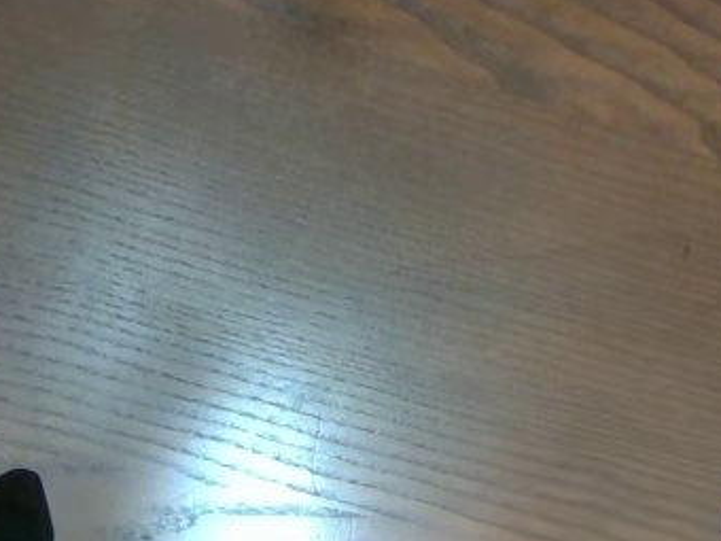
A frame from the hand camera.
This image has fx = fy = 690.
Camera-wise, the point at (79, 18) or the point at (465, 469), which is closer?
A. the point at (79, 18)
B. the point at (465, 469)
A
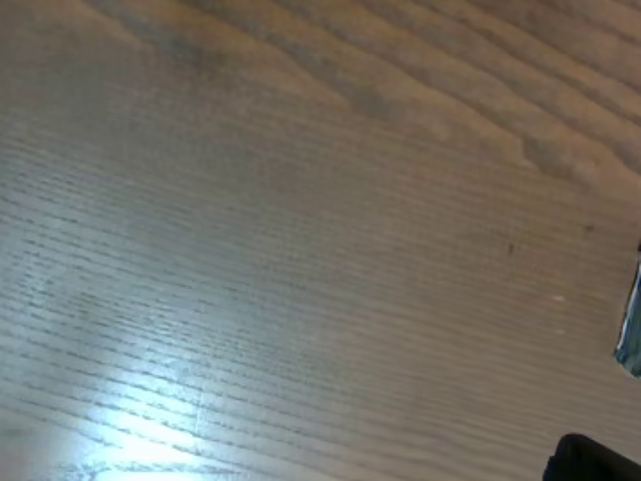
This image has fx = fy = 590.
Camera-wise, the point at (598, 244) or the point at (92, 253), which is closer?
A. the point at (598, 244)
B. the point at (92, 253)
B
